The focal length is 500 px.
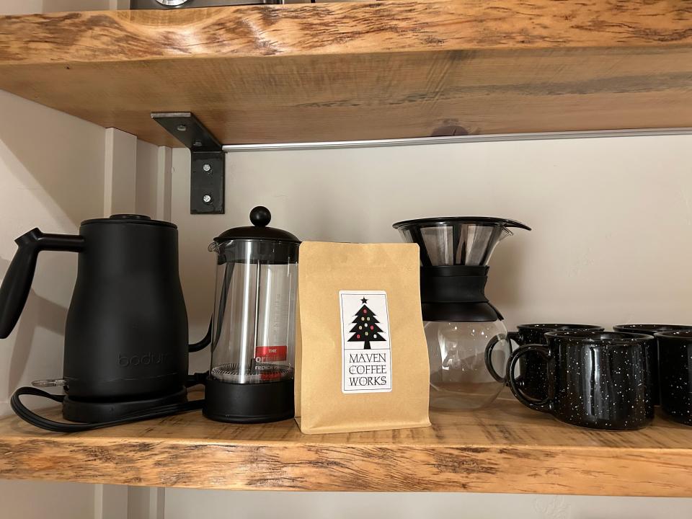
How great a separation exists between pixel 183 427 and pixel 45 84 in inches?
18.7

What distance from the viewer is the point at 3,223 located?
2.15 ft

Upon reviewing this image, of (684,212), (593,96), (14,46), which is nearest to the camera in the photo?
(14,46)

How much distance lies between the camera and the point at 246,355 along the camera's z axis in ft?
2.22

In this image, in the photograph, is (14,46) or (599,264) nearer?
(14,46)

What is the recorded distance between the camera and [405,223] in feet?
2.34

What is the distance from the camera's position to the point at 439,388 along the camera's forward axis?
70cm

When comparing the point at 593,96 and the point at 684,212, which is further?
the point at 684,212

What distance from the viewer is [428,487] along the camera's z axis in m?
0.54

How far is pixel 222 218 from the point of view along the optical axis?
94 centimetres

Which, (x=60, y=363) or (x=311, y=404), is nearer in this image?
(x=311, y=404)

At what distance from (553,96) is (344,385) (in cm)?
50

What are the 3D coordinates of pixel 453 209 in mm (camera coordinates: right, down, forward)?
(196, -91, 912)

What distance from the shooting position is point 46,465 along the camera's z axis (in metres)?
0.56

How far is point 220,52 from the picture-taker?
0.57 metres

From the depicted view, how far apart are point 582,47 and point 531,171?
36cm

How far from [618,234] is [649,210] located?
0.07m

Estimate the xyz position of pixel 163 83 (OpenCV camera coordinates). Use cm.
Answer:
(-24, -23, 66)

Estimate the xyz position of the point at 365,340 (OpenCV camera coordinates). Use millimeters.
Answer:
(24, 100, 618)

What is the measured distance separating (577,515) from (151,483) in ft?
2.34

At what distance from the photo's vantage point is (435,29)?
1.81 ft

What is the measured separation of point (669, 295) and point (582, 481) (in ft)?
1.61

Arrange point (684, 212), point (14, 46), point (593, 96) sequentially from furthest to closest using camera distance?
point (684, 212) → point (593, 96) → point (14, 46)
